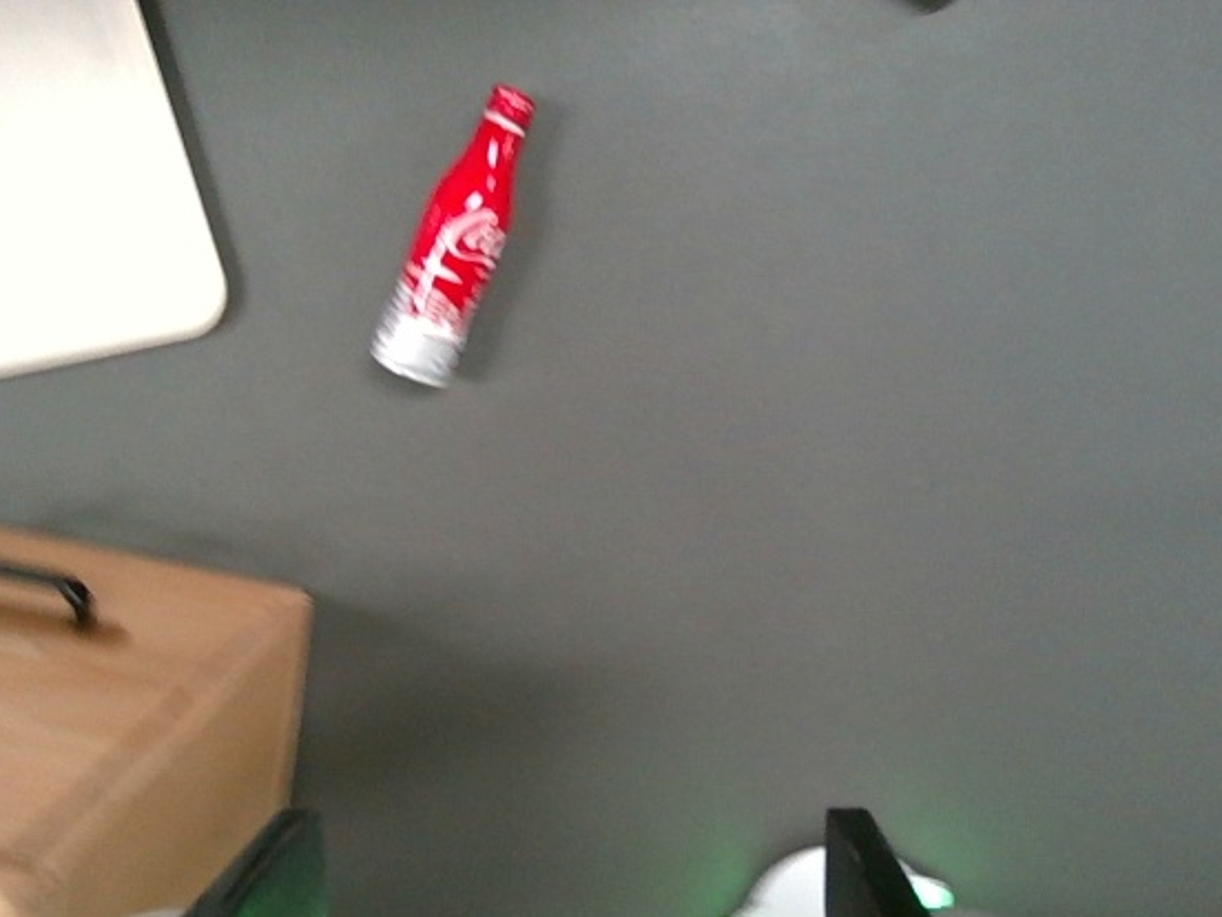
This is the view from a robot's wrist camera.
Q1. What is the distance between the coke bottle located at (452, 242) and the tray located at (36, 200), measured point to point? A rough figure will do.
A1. 28 centimetres

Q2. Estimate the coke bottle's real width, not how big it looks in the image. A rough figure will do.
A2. 5 centimetres

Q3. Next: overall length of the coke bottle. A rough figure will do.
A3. 19 centimetres

